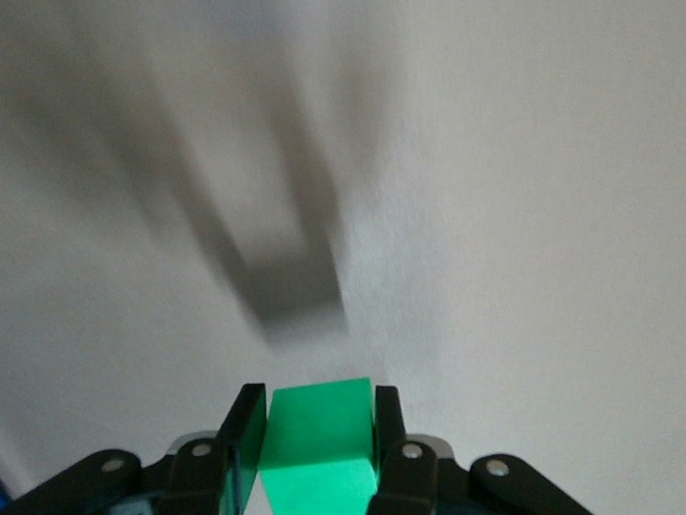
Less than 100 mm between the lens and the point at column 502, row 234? nope
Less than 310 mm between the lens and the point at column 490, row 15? yep
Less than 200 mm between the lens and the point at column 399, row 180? yep
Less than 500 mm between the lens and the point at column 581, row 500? yep
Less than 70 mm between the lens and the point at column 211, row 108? nope
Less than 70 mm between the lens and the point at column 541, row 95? nope
